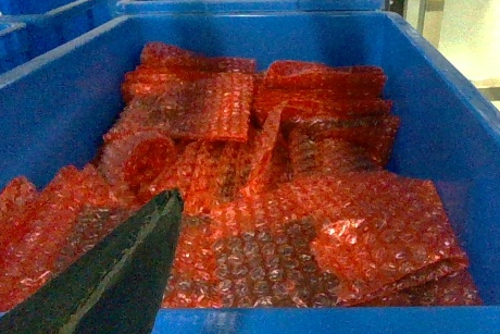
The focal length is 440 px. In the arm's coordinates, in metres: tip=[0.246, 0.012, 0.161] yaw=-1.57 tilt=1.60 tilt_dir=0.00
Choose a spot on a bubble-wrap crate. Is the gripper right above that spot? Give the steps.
Bubble-wrap crate: pixel (469, 125)
Where the gripper would land: (344, 331)
Gap right in the image ≈ 0.084 m
Gap up in the image ≈ 0.154 m
Image right, in the arm's axes = (cos(yaw), sin(yaw)) = (cos(-1.57), sin(-1.57)) = (0.001, -1.000)
Image up, in the arm's axes = (-sin(yaw), cos(yaw)) = (1.000, 0.001)
Move = gap right × image right + gap up × image up = 0.084 × (0.001, -1.000) + 0.154 × (1.000, 0.001) = (0.154, -0.084) m
Target = tip + move = (0.246, 0.012) + (0.154, -0.084) = (0.400, -0.072) m
Length of the move = √(0.154² + (-0.084)²) = 0.175 m
Lined up (within 0.02 m)? 0.175 ≥ 0.02, so no
